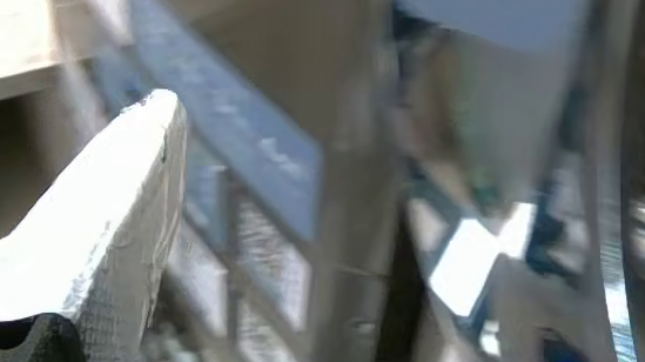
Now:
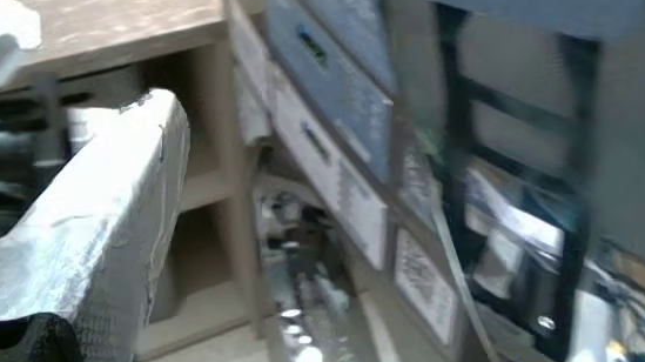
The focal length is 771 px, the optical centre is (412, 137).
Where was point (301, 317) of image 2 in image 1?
out of view
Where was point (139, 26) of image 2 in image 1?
out of view
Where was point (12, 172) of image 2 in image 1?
out of view
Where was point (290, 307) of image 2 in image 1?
out of view
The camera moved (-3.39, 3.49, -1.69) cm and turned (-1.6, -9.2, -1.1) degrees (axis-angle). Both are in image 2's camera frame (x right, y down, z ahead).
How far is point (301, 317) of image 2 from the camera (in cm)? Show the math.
Match in image 1: out of view, so can't triangulate
Depth ≈ 129.1 cm
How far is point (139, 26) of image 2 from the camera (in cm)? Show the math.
Match in image 1: out of view, so can't triangulate
Depth ≈ 114.5 cm
